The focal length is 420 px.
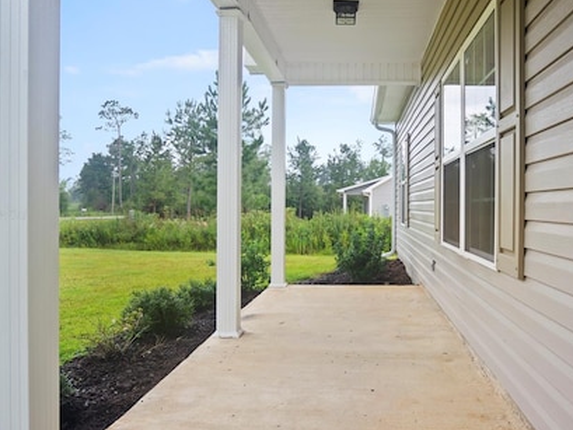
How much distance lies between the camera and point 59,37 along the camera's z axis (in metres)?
1.58

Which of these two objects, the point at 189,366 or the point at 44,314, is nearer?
the point at 44,314

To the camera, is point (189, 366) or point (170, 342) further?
point (170, 342)

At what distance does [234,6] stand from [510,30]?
230cm

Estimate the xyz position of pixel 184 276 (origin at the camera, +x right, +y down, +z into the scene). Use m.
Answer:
(-1.33, 0.83, 5.84)

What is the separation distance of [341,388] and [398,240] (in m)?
6.88

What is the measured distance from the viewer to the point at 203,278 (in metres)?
5.66

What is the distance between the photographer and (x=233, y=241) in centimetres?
369

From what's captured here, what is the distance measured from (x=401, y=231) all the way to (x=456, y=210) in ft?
16.3

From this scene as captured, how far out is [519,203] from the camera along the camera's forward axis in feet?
6.61

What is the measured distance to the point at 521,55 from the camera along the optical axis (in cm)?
203

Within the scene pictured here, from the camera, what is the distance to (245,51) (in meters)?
5.11

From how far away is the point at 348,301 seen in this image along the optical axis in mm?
5042

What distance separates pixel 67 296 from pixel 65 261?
1.52ft

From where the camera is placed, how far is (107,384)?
2888 mm

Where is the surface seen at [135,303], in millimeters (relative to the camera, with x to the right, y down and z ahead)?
(-1257, 751, 3775)

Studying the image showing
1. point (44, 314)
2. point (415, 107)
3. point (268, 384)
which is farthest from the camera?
point (415, 107)

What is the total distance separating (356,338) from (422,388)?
3.64 ft

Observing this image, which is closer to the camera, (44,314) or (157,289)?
(44,314)

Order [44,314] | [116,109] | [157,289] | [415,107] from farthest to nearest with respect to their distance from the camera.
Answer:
1. [415,107]
2. [116,109]
3. [157,289]
4. [44,314]

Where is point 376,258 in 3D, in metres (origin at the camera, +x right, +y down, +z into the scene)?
(1.51, 0.72, 6.82)

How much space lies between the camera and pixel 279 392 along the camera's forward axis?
8.37 feet

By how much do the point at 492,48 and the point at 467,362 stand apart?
2.19 m
